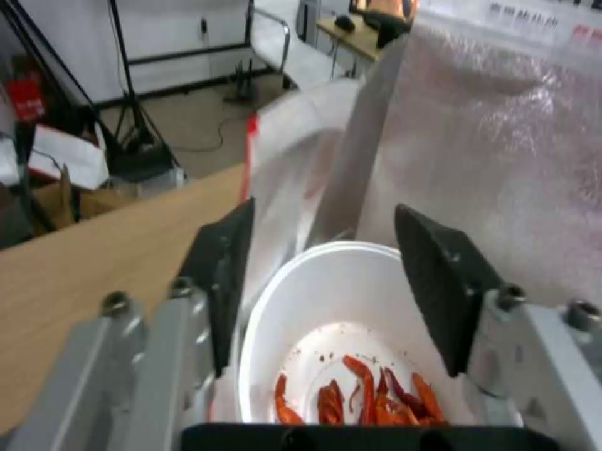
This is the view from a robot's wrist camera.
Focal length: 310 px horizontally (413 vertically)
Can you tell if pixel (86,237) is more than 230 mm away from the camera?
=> Yes.
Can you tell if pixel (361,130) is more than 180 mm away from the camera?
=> Yes.
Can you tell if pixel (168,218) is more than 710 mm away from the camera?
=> No.
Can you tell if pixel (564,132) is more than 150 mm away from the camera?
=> Yes.
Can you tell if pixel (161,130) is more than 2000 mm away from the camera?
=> Yes.
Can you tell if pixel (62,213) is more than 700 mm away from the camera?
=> Yes.
